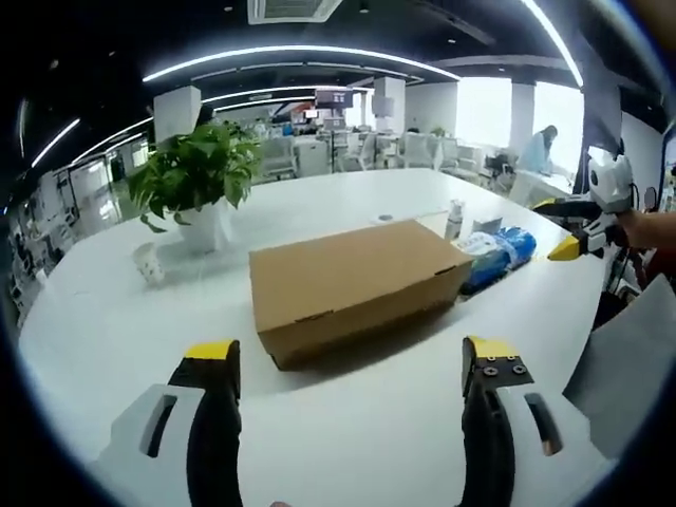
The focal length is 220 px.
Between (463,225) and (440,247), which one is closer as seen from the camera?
(440,247)

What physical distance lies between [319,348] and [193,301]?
0.886ft

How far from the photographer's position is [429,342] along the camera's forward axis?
0.278m

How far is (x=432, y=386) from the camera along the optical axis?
0.220 meters

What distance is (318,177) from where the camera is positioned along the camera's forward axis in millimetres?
1046

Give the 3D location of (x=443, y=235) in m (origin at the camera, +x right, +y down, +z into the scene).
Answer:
(0.250, -0.026, 0.549)

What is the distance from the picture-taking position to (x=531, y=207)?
180.4cm

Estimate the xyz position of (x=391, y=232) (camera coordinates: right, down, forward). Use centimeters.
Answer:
(7.1, -1.9, 35.8)

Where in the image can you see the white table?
[127, 317]

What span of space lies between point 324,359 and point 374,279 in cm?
12.3

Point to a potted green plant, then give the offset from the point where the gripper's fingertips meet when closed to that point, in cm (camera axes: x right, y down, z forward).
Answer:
(199, 179), offset (-30.4, -18.6, 24.9)

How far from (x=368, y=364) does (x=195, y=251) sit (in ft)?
1.579

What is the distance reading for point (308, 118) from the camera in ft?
18.180

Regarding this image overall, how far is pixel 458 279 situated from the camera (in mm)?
299

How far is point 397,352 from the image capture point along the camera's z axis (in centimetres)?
26.9

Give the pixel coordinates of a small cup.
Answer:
(149, 264)

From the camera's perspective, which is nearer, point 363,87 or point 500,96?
point 500,96

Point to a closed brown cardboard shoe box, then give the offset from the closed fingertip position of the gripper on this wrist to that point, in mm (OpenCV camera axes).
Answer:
[354,285], offset (10, -4, 129)

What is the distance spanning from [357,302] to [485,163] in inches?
202.56

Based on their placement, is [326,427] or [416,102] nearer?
[326,427]

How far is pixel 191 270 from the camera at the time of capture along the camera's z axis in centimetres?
41.6
